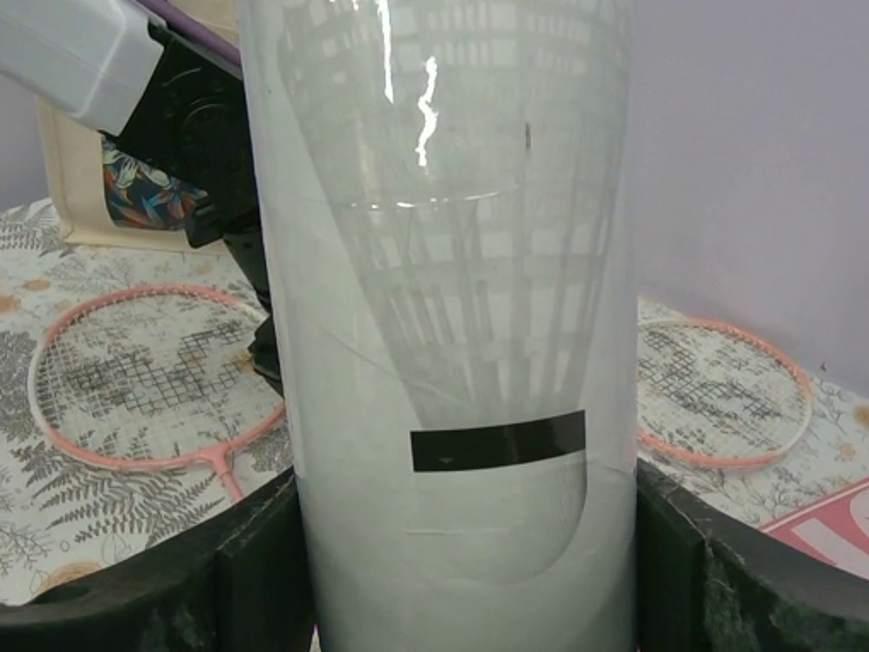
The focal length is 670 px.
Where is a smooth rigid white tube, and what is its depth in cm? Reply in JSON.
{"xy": [439, 113], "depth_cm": 8.2}
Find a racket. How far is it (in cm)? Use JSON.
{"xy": [142, 381], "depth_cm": 54.4}
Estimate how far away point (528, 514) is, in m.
0.096
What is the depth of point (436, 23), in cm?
8.0
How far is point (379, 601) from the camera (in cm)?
10.0
